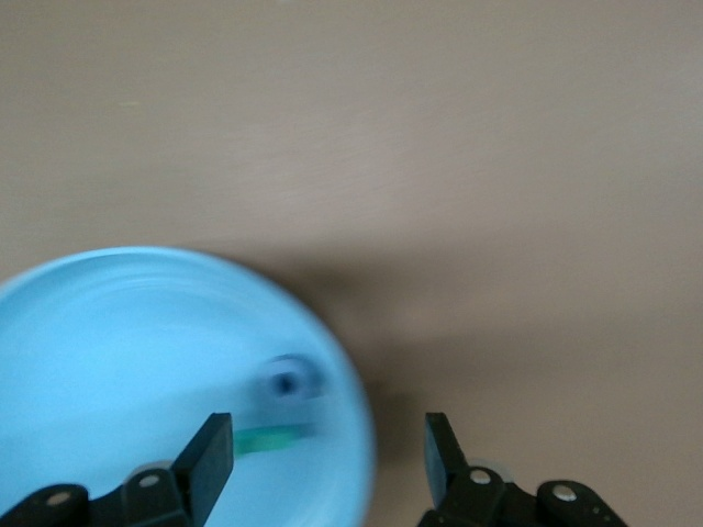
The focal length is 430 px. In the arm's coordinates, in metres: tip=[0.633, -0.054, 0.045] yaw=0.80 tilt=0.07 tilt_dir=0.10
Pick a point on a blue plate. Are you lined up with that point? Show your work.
Blue plate: pixel (89, 363)
Going straight down, the gripper lands at: (328, 392)
Offset right in the image ≈ -0.114 m
Offset up in the image ≈ 0.013 m
Image right, in the arm's axes = (cos(yaw), sin(yaw)) = (cos(0.80), sin(0.80)) = (0.697, 0.717)
Image up, in the arm's axes = (-sin(yaw), cos(yaw)) = (-0.717, 0.697)
Move = offset right * image right + offset up * image up = -0.114 * (0.697, 0.717) + 0.013 * (-0.717, 0.697) = (-0.089, -0.073) m
Goal = tip + move = (0.633, -0.054) + (-0.089, -0.073) = (0.544, -0.127) m
Distance to move = sqrt((-0.089)^2 + (-0.073)^2) = 0.115 m
Lined up (within 0.02 m)? 0.115 >= 0.02, so no
